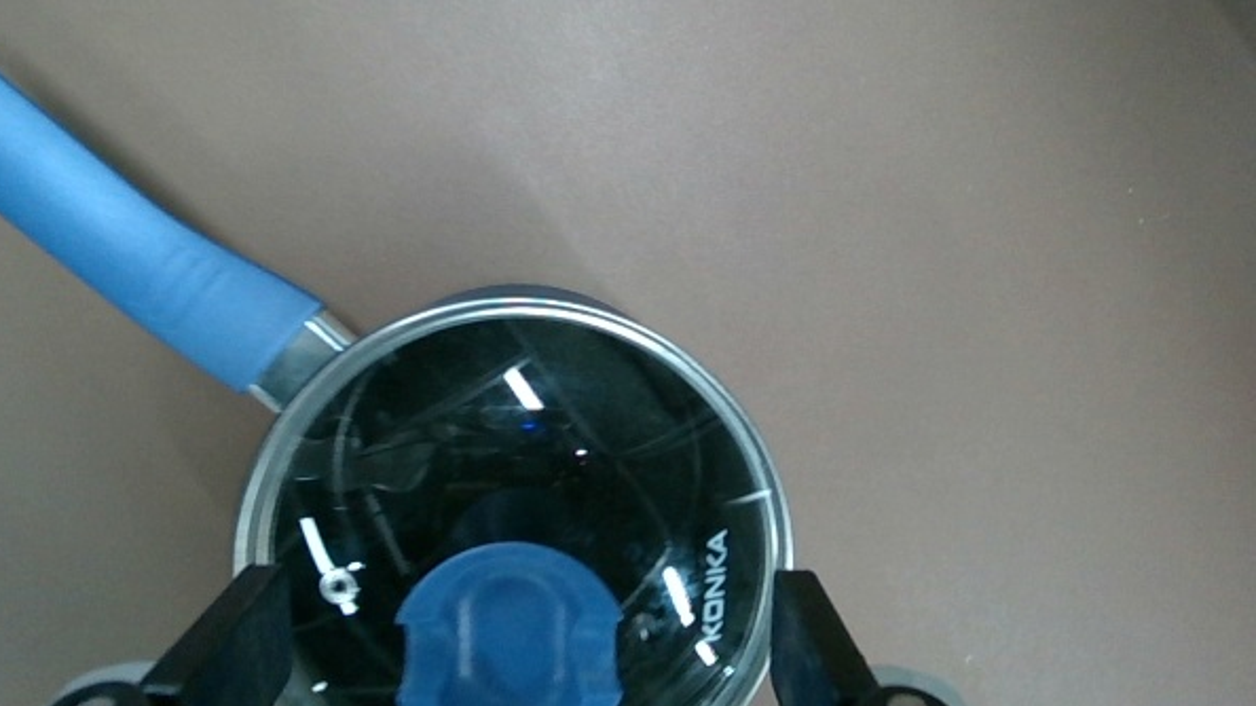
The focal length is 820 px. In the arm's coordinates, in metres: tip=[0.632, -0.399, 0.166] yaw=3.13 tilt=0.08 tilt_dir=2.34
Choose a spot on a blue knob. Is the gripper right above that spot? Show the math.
Blue knob: at (510, 683)
Going straight down, the gripper lands at: (536, 406)
Gap right in the picture ≈ -0.008 m
Gap up in the picture ≈ -0.048 m
Picture right, in the arm's axes = (cos(yaw), sin(yaw)) = (cos(3.13), sin(3.13)) = (-1.000, 0.012)
Picture up, in the arm's axes = (-sin(yaw), cos(yaw)) = (-0.012, -1.000)
Move = gap right × picture right + gap up × picture up = -0.008 × (-1.000, 0.012) + (-0.048) × (-0.012, -1.000) = (0.009, 0.048) m
Target = tip + move = (0.632, -0.399) + (0.009, 0.048) = (0.641, -0.351) m
Distance to move = √(0.009² + 0.048²) = 0.049 m
Lined up (within 0.02 m)? 0.049 ≥ 0.02, so no
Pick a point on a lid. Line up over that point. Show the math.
Lid: at (544, 425)
Going straight down, the gripper lands at: (536, 406)
Gap right in the picture ≈ 0.002 m
Gap up in the picture ≈ -0.007 m
Picture right, in the arm's axes = (cos(yaw), sin(yaw)) = (cos(3.13), sin(3.13)) = (-1.000, 0.012)
Picture up, in the arm's axes = (-sin(yaw), cos(yaw)) = (-0.012, -1.000)
Move = gap right × picture right + gap up × picture up = 0.002 × (-1.000, 0.012) + (-0.007) × (-0.012, -1.000) = (-0.002, 0.007) m
Target = tip + move = (0.632, -0.399) + (-0.002, 0.007) = (0.630, -0.392) m
Distance to move = √((-0.002)² + 0.007²) = 0.007 m
Lined up before moving (within 0.02 m)? 0.007 < 0.02, so yes
